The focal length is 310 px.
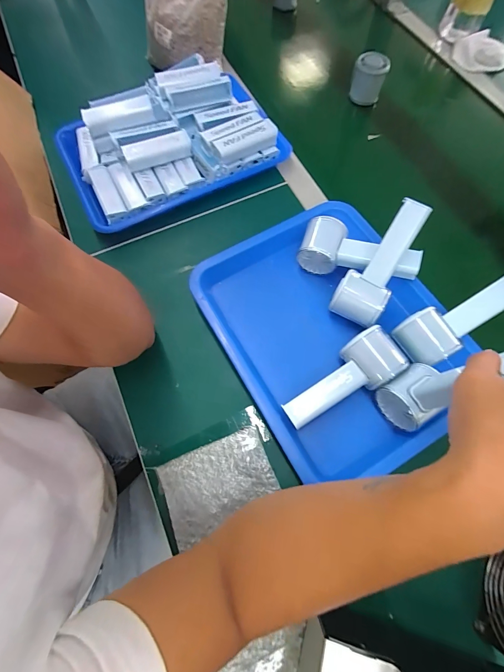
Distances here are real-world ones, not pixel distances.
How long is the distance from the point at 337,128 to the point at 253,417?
0.650 metres

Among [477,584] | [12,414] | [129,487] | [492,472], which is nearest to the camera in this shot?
[492,472]

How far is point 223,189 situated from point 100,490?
457 millimetres

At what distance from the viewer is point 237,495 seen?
343 mm

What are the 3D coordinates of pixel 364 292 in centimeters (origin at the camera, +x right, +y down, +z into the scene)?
(13.8, -5.3, 38.2)

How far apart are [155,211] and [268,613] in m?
0.496

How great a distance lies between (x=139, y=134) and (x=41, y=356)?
1.242 ft

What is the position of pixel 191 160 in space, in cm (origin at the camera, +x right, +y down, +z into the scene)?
(-9.6, -27.9, 49.8)

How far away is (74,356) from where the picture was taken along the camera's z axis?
32.0 cm

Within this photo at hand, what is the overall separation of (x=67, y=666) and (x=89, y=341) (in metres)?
0.208

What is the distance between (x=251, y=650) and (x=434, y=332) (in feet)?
1.226

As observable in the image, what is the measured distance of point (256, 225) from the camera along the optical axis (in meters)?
0.498

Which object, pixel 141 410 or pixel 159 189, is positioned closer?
pixel 141 410

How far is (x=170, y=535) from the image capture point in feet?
1.085

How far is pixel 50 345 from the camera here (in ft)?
0.975

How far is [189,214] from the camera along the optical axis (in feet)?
1.630

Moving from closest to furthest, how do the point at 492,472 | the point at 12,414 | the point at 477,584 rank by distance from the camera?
the point at 492,472 < the point at 12,414 < the point at 477,584

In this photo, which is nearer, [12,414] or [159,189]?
[12,414]

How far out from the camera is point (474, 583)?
31.8 cm

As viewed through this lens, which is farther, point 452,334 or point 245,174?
point 245,174

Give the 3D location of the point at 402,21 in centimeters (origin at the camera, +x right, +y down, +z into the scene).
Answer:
(34.3, -71.5, 71.4)

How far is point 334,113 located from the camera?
0.643m

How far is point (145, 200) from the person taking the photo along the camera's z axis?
1.536ft
